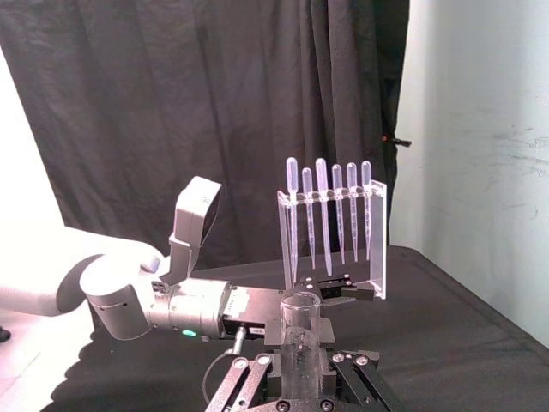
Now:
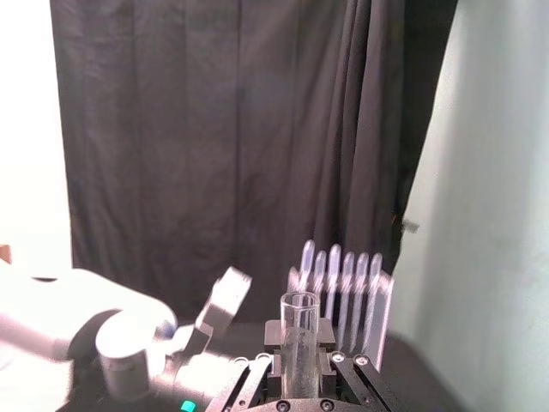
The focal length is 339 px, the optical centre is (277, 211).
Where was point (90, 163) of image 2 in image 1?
[63, 140]
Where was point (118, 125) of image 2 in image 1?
[82, 94]
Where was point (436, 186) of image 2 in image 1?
[423, 96]
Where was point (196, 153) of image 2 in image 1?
[169, 108]
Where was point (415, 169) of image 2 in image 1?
[399, 80]
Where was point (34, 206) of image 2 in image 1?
[19, 195]
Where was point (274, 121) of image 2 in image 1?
[243, 57]
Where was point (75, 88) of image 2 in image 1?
[25, 61]
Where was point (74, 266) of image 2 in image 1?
hidden
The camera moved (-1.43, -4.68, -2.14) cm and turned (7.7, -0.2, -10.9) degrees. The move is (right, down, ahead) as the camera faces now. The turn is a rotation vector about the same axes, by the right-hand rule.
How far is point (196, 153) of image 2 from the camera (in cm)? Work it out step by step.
Same point in image 1: (169, 108)
Lens distortion: small
With the camera's turn undone = (169, 108) rotated by (-7.7, 0.2, 10.9) degrees = (190, 138)
Parallax in y = 138 - 153 = -15 px
Pixels from centre = 138 - 211 = -73 px
Depth = (focal length * move down - pixels from centre * move ahead) / parallax = (339 * (-4.68) - (-73) * (-2.14)) / (-15) = (-1586.52 - 156.22) / (-15) = -1742.74 / (-15) = 116.2 cm
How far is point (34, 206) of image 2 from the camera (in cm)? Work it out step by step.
Same point in image 1: (19, 195)
Lens distortion: small
With the camera's turn undone = (19, 195) rotated by (-7.7, 0.2, 10.9) degrees = (26, 192)
Parallax in y = 192 - 206 = -14 px
Pixels from centre = 192 - 211 = -19 px
Depth = (focal length * move down - pixels from centre * move ahead) / parallax = (339 * (-4.68) - (-19) * (-2.14)) / (-14) = (-1586.52 - 40.66) / (-14) = -1627.18 / (-14) = 116.2 cm
